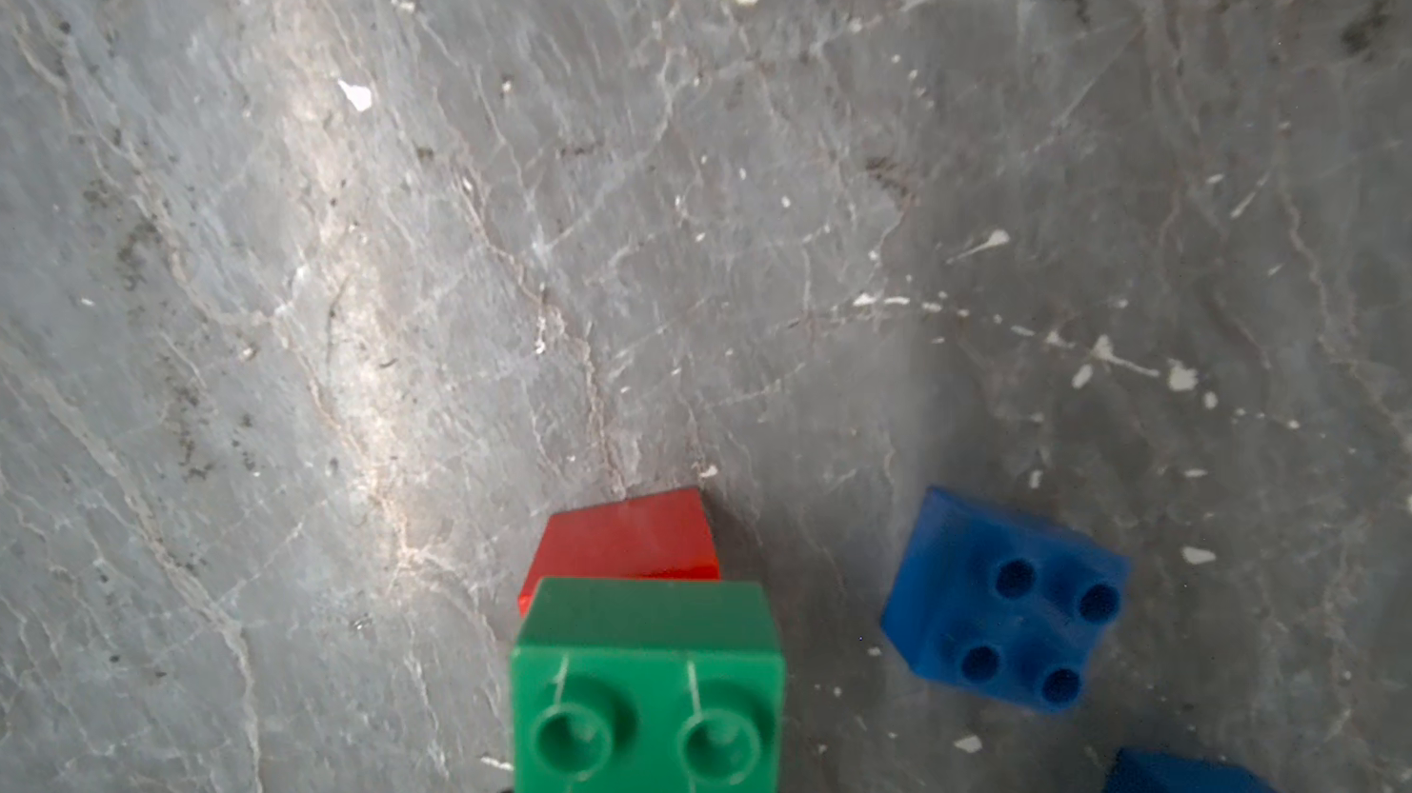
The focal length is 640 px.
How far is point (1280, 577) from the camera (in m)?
0.14
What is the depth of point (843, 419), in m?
0.13
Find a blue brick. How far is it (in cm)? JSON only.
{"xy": [1008, 594], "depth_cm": 11.6}
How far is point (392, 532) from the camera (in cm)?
13.7
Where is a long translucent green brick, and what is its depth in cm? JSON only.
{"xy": [646, 665], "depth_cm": 6.8}
